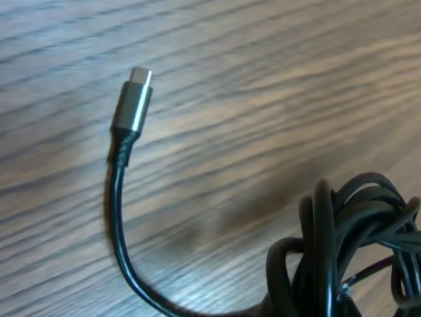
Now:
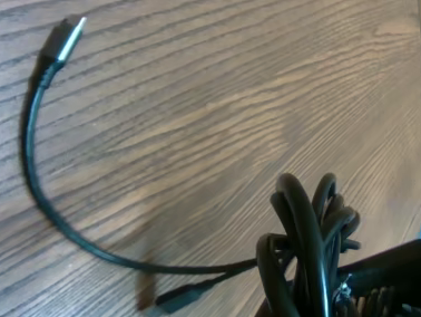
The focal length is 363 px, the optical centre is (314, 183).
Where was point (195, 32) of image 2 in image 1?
out of view
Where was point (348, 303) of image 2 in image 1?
on the gripper
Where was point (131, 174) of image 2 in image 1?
[261, 120]
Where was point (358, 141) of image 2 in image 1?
out of view
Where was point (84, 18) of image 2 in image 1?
out of view
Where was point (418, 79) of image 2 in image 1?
out of view
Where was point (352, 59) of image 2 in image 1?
out of view
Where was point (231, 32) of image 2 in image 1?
out of view
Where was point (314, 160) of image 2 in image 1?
out of view
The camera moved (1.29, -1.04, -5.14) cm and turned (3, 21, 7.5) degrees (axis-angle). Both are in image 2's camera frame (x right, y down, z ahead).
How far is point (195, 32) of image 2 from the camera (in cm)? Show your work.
Same point in image 1: out of view, so can't triangulate
Estimated depth ≈ 26.5 cm
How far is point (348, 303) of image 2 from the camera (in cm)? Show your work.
Same point in image 1: it moves with the camera, so can't triangulate
Estimated depth ≈ 8.4 cm
